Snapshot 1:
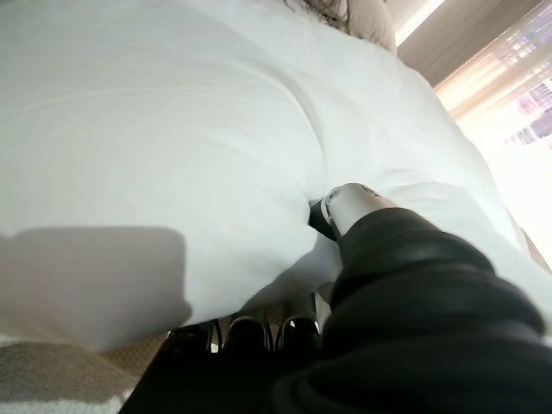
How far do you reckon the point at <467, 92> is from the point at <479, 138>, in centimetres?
44

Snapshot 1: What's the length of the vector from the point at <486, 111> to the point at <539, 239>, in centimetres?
127

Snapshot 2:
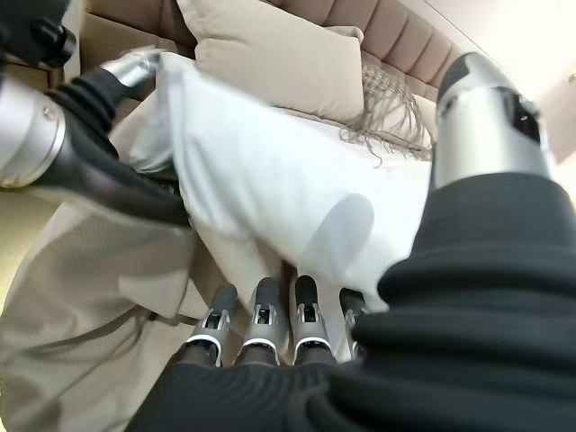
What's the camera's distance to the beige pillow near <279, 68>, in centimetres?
80

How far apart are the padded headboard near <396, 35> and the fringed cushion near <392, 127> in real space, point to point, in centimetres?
48

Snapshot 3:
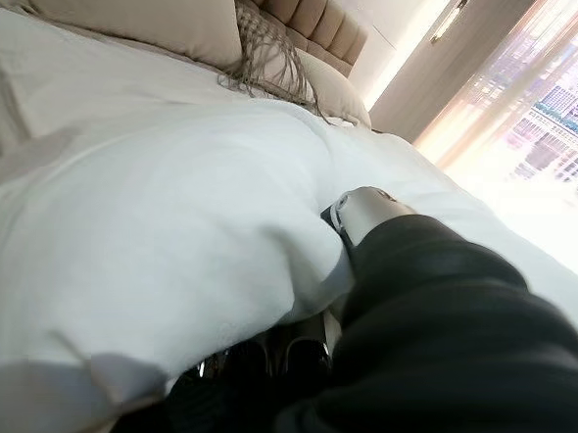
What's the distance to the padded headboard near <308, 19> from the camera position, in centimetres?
149

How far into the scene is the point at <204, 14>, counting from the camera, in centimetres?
87

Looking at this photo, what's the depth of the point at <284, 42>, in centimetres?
115

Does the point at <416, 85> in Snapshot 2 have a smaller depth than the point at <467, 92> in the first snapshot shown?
yes

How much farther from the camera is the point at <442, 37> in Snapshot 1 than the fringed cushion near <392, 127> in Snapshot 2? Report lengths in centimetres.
126

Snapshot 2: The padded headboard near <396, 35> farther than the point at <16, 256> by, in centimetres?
58

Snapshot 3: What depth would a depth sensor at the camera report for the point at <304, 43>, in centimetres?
157

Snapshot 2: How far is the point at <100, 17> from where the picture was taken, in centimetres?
77

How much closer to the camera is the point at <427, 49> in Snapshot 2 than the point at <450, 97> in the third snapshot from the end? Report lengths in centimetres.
128

